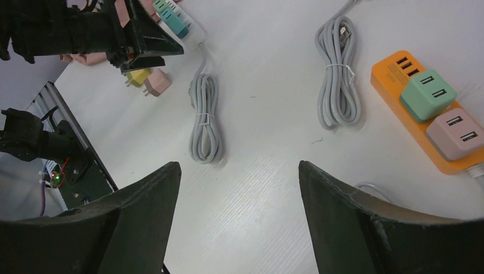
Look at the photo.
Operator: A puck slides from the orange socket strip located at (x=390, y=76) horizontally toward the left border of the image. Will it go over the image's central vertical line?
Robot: yes
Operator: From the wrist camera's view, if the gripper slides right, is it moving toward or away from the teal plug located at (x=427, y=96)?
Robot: toward
